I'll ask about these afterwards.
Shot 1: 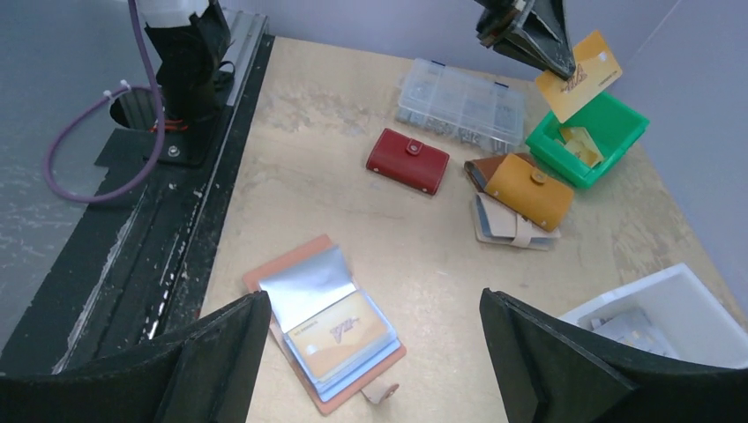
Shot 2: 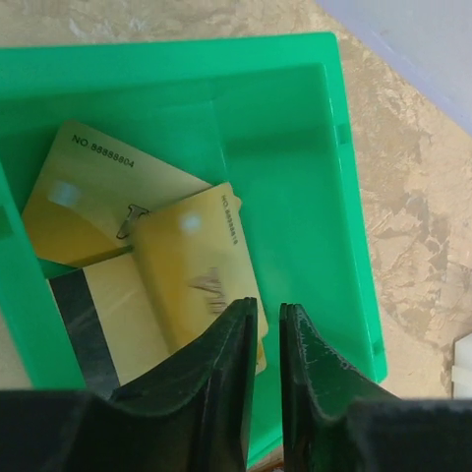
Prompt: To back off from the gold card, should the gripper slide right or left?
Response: Right.

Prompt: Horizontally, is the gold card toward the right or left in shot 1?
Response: Right.

